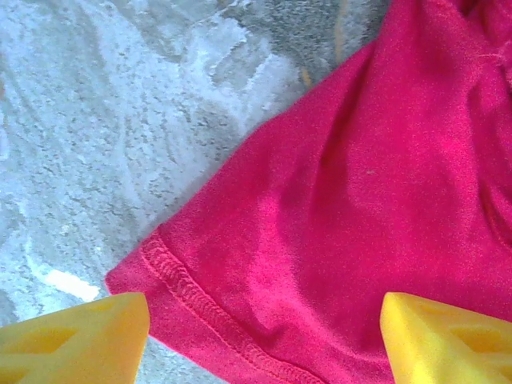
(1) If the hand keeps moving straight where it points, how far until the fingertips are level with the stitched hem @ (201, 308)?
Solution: 1.9 cm
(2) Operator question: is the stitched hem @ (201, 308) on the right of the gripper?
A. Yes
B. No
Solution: B
